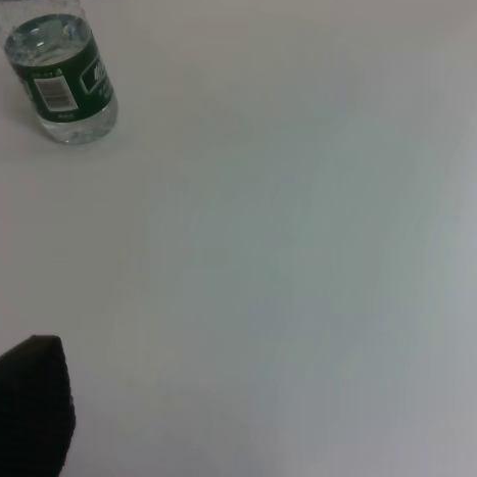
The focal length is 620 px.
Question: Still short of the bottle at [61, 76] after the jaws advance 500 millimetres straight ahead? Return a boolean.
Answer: false

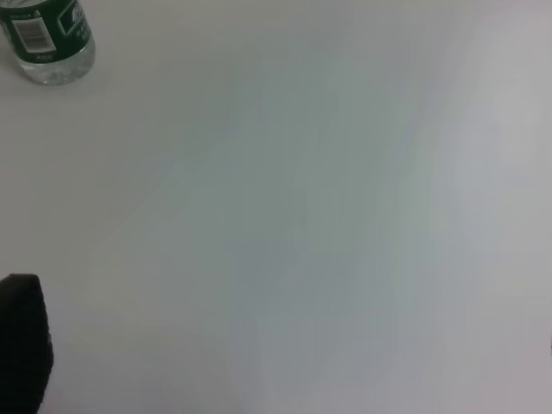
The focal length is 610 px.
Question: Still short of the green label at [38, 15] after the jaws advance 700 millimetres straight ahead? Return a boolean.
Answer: false

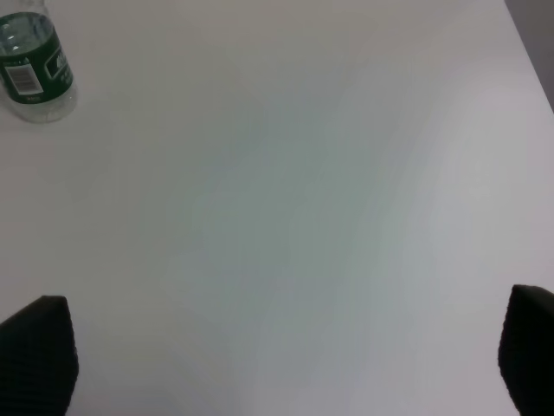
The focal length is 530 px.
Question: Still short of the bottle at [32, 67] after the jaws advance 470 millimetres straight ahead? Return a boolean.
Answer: false

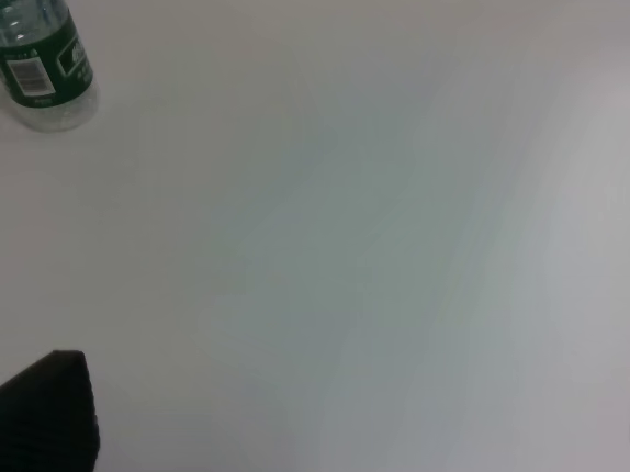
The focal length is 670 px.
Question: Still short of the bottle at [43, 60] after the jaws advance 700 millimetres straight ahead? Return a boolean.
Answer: false

